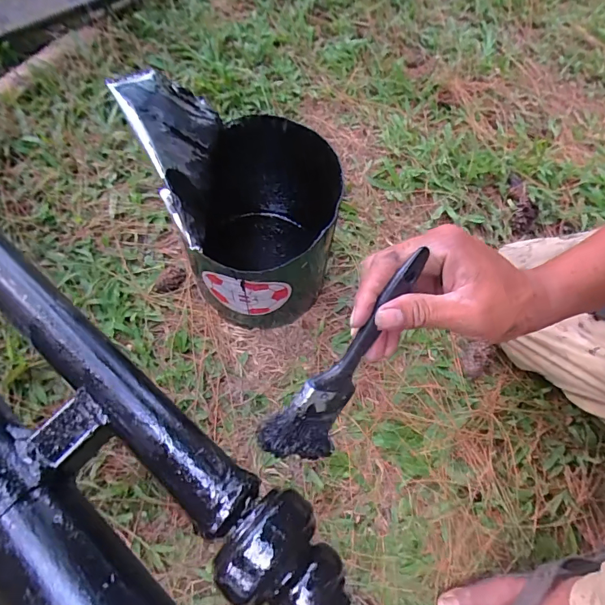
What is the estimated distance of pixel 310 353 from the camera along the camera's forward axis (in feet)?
1.900

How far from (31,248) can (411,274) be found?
58.7 cm

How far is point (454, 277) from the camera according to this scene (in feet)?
0.937

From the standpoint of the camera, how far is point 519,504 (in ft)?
1.614

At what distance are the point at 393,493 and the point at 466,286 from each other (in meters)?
0.319

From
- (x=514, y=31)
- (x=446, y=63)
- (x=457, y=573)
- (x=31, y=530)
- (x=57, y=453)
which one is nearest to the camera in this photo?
(x=31, y=530)

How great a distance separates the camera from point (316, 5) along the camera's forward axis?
3.344ft

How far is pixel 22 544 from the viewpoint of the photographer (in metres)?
0.258

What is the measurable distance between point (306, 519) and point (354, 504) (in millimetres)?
235

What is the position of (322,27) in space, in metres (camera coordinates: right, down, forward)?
(0.045, -0.622, 0.960)

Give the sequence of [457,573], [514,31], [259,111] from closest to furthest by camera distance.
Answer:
[457,573] < [259,111] < [514,31]

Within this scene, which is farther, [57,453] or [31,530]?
[57,453]

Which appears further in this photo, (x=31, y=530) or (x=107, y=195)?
(x=107, y=195)

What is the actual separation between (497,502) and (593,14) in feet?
3.869

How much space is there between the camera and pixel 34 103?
765 mm

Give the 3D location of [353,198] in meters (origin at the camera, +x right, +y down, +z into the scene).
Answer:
(0.086, -0.175, 0.713)

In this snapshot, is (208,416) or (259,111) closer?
(208,416)

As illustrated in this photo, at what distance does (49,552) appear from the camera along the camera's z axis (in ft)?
0.856

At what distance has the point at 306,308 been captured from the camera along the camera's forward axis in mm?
615

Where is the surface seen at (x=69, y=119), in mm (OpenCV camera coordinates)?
(-415, -326, 754)

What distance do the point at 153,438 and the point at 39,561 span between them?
0.299 feet

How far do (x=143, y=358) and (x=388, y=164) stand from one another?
1.688ft

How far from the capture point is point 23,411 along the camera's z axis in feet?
1.659
